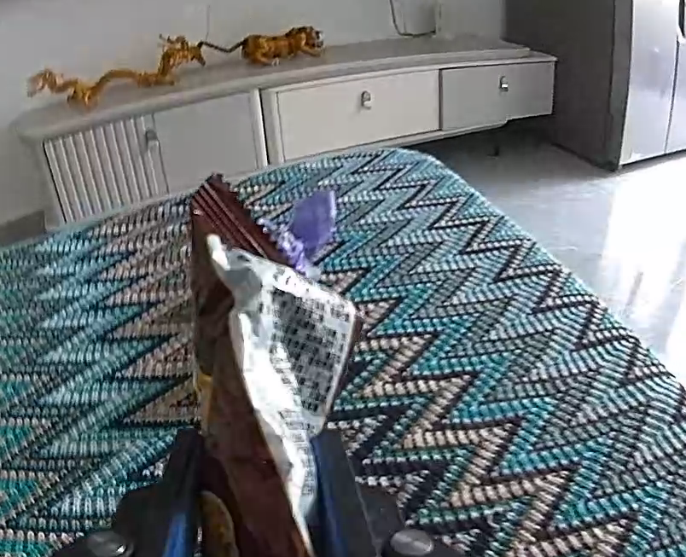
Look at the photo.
depth difference (pixel (372,31) farther than pixel (667,258)) = 42.3 centimeters
deeper of pixel (75,420) and the upright brown wrapper at (267,415) = Pixel (75,420)
pixel (543,292)–the upright brown wrapper at (267,415) distance = 30.0 centimeters
sensor-to-pixel (625,155) distance = 170.8 centimeters
depth offset pixel (570,97) relative to pixel (420,216) = 134.5 centimeters
